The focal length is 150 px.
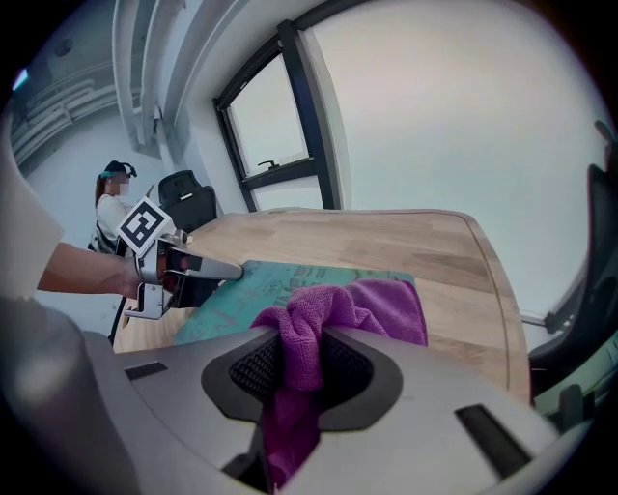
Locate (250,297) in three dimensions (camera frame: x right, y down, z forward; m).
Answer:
(-0.074, 0.057, 0.174)

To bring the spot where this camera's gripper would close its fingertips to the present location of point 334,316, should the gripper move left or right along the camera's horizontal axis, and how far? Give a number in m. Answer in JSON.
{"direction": "right", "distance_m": 0.026}

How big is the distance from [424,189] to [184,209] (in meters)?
1.486

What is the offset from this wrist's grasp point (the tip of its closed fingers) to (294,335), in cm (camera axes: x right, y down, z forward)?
(-0.2, -0.1, -2.3)

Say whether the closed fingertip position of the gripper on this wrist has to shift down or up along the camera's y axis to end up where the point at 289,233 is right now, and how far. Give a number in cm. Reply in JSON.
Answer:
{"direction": "up", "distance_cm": 10.6}

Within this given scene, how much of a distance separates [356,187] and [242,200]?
41.53 inches

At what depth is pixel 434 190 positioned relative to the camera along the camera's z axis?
0.516 metres

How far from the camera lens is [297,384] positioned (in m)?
0.077

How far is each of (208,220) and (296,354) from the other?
1.359m

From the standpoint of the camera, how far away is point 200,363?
4.4 cm

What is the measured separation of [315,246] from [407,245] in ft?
0.591

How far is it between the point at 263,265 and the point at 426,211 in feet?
1.381

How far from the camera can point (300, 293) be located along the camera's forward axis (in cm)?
10.3

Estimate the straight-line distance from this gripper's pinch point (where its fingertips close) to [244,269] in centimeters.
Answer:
15.7

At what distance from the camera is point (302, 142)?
2.506ft

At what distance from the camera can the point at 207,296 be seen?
211mm

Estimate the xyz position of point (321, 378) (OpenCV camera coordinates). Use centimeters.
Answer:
(0.8, 8.6, 8.1)

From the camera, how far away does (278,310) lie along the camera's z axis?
0.095 m

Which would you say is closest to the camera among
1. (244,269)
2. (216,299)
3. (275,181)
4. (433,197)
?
(216,299)

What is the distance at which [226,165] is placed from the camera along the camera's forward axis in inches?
42.43

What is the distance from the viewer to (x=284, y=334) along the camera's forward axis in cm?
8.4

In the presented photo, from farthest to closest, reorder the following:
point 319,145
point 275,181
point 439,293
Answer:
point 275,181 → point 319,145 → point 439,293

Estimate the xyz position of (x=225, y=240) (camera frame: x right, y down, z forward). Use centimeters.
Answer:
(-30.7, -4.6, 49.4)

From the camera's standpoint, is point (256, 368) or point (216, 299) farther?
point (216, 299)

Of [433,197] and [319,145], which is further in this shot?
[319,145]

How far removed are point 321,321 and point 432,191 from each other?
30.53 inches

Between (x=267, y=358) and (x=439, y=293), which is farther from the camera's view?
(x=439, y=293)
